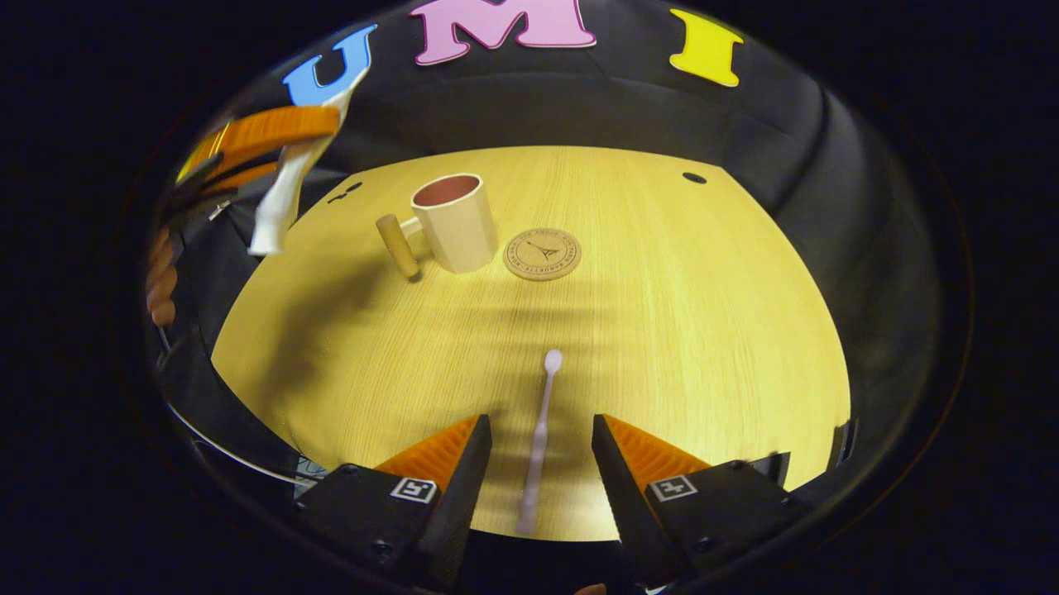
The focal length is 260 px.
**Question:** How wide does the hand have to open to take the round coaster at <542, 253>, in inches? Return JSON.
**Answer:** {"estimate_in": 3.6}

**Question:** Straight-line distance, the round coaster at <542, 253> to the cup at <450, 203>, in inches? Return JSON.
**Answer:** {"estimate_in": 5.0}

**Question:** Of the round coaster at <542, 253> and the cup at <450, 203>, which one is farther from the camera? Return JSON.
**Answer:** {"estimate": "round coaster"}

